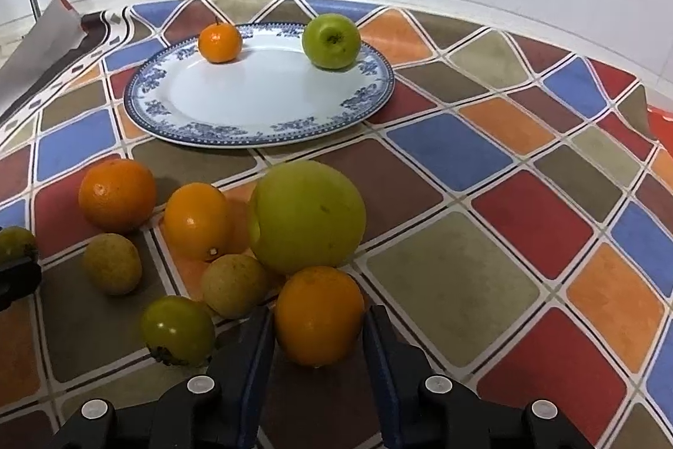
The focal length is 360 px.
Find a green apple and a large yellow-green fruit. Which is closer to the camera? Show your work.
Green apple: at (331, 40), depth ≈ 26.7 cm
Large yellow-green fruit: at (305, 208), depth ≈ 12.8 cm
Depths: 12.8 < 26.7
Closer to the camera: large yellow-green fruit
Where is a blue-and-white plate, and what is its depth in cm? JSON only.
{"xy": [269, 96], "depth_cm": 26.1}
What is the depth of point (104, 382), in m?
0.120
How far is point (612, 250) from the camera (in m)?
0.174
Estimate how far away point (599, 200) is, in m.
0.205
